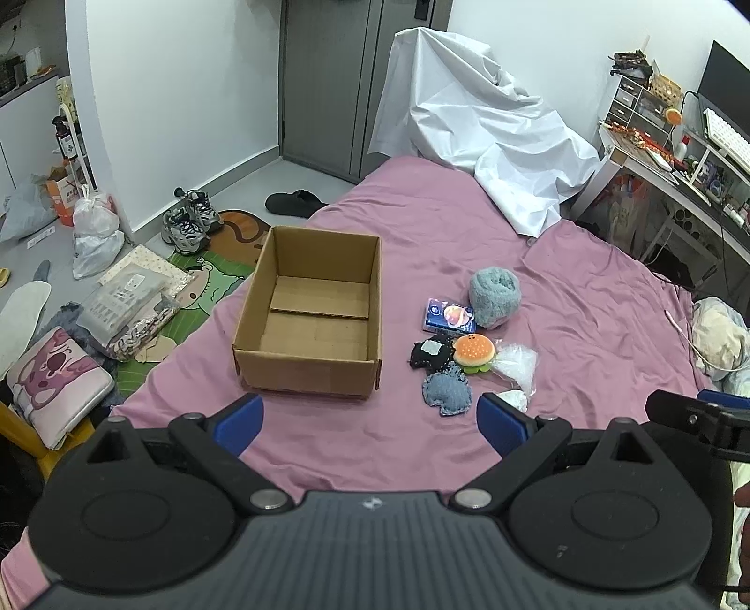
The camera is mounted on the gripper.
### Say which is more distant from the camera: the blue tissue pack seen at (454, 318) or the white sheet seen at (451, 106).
The white sheet

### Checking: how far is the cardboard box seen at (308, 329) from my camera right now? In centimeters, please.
~45.0 cm

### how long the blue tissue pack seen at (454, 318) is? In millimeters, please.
~70 mm

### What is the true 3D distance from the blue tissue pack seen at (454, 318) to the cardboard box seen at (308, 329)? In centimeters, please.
~19.5 cm

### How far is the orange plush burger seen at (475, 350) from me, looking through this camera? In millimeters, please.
~422 mm

